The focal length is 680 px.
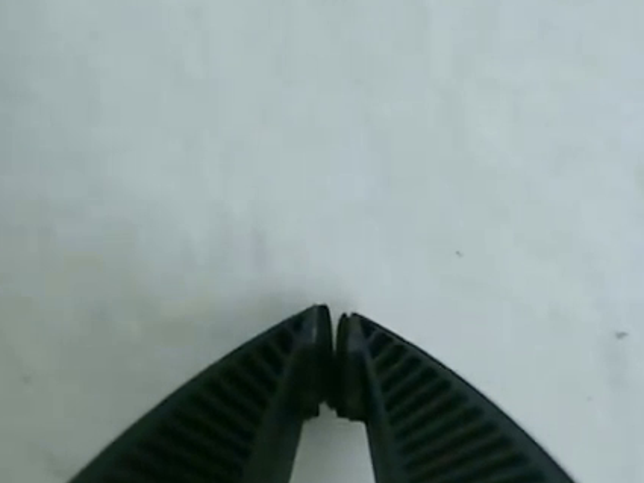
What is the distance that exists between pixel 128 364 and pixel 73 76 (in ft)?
0.187

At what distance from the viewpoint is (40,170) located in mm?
136

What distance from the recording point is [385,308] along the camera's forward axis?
13.9 cm

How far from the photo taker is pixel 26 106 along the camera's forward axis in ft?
0.446

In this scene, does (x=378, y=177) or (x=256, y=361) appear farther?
(x=378, y=177)

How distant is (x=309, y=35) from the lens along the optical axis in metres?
0.137

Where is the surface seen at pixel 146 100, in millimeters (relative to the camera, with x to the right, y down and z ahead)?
(-34, -28, 136)

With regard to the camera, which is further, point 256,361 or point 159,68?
point 159,68

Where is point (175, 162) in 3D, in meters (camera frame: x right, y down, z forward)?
(-0.029, -0.016, 0.136)

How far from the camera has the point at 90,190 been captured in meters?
0.136

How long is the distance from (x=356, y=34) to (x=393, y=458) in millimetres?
85

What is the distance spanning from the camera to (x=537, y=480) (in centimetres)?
8.4

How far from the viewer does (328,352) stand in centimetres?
12.4

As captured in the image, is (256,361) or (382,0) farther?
(382,0)

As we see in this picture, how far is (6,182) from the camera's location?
136mm

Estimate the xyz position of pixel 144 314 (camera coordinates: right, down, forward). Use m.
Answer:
(-0.035, 0.014, 0.137)

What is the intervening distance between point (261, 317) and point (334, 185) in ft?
0.099

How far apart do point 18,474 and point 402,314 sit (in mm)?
81

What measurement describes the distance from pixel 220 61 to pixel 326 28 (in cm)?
2.2

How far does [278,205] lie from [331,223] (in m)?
0.011

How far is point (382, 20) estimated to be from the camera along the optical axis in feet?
0.451
